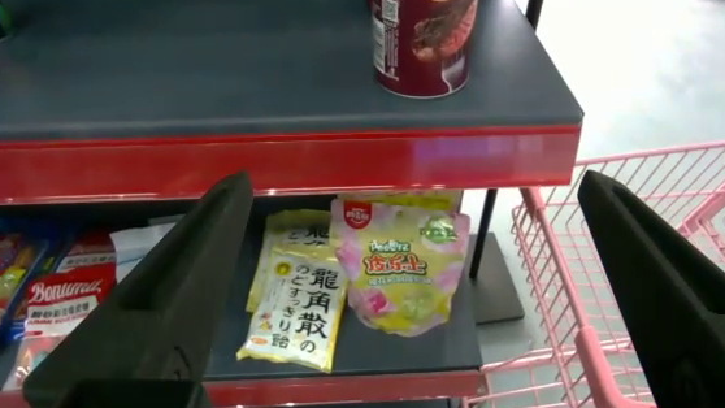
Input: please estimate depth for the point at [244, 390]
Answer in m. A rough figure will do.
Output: 0.61 metres
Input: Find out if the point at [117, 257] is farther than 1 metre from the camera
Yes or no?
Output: No
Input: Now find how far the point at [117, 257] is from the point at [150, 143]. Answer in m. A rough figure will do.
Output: 0.48 metres
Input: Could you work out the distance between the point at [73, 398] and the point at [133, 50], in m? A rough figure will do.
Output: 0.35 metres
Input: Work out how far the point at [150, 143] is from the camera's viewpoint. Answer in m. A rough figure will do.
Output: 0.26 metres
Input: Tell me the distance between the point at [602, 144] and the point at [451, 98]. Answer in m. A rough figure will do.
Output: 1.72 metres
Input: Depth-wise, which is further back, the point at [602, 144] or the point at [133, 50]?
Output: The point at [602, 144]
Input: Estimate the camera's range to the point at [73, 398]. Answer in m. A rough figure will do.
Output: 0.06 metres
